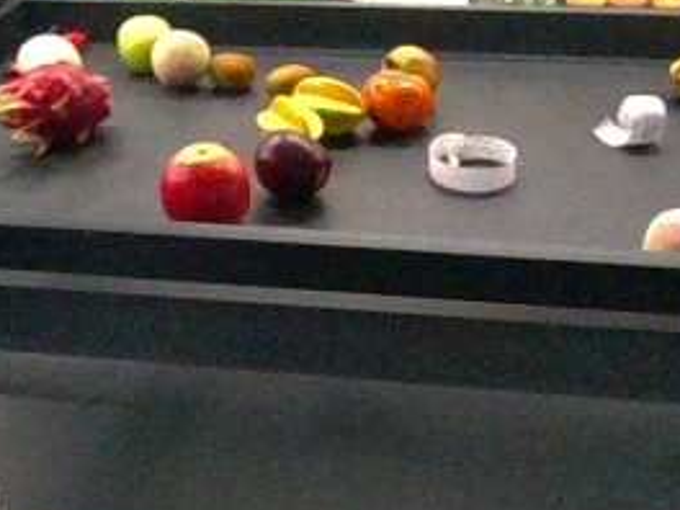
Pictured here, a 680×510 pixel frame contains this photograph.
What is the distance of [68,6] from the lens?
1647 mm

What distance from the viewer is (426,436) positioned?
0.791 m

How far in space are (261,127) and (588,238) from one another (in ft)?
1.400

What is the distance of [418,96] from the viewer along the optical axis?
1.284 m

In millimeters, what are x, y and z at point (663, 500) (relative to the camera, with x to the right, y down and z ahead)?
(228, 174, 725)

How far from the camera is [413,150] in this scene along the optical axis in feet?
4.095

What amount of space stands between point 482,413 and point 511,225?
0.317m

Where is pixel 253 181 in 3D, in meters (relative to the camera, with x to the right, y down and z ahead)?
(-0.101, -0.085, 1.193)

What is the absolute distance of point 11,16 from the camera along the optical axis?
5.197ft

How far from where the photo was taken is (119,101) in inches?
55.48

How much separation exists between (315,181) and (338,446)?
0.426 m

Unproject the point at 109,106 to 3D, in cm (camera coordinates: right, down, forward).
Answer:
(-29.6, -19.0, 131.3)

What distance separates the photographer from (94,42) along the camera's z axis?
5.343 ft

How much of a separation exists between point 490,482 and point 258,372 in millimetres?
226

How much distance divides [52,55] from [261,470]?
855mm

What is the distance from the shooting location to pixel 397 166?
1214 millimetres

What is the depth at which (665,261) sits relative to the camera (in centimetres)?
88.0
